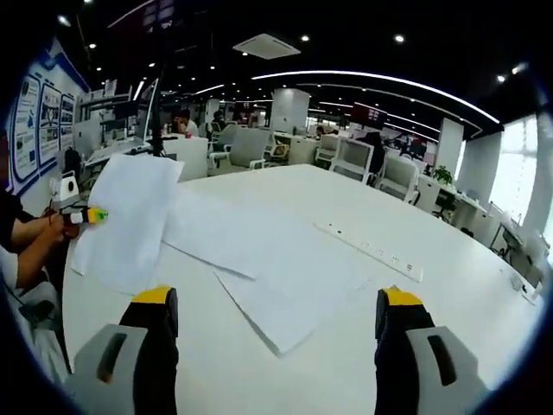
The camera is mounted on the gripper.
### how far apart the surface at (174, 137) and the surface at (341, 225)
approx 207.9 centimeters

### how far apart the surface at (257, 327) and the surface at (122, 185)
That's roughly 36.8 centimeters.

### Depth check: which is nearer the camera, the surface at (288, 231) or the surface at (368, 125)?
The surface at (288, 231).

